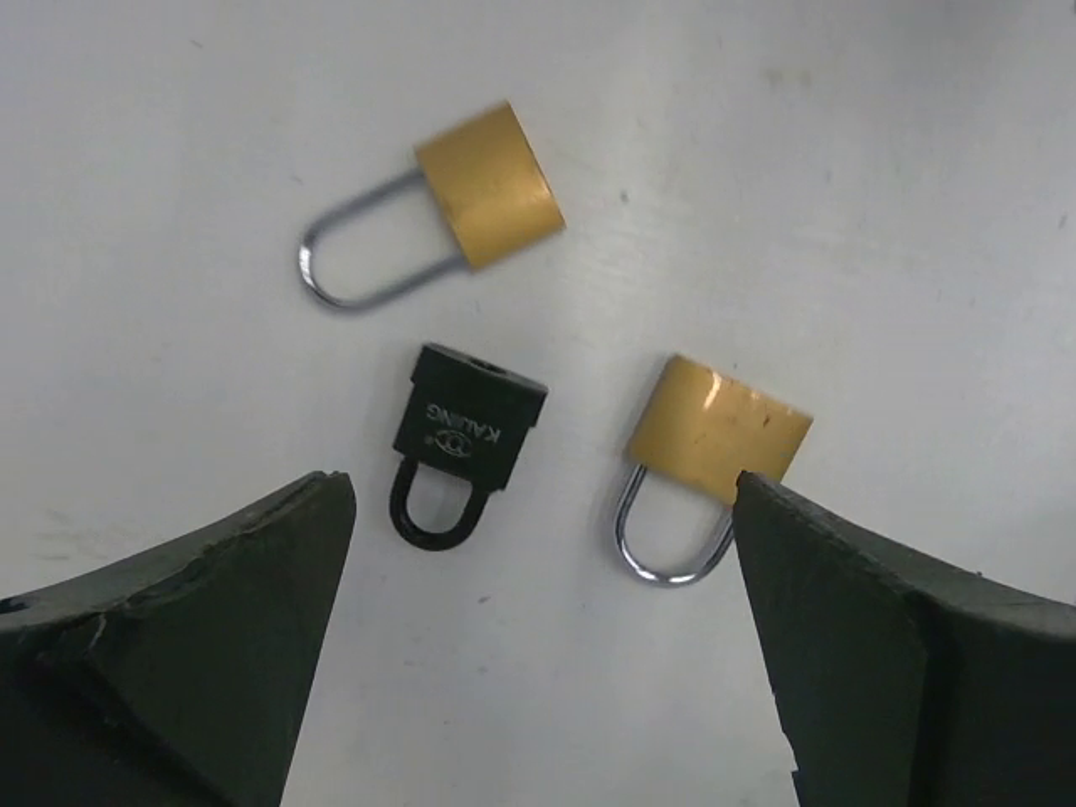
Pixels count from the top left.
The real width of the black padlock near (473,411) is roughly 0.051 metres.
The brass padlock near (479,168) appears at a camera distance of 0.274 metres.
